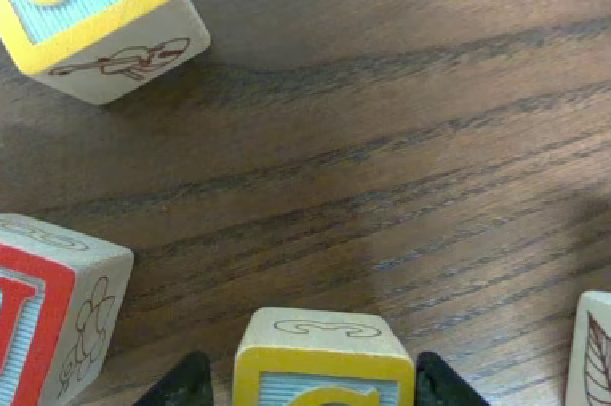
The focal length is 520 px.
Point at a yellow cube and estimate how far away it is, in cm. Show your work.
Position in the image: (325, 371)
Edges: (232, 395), (412, 405)
Size in pixels = sqrt((412 - 232)^2 + (405 - 395)^2) = 180 px
True size: about 2.9 cm
Depth = focal length * true size / size in pixels = 520 * 2.9 / 180 = 8.4 cm
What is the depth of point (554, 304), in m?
0.114
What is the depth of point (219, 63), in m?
0.115
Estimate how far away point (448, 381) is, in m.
0.080
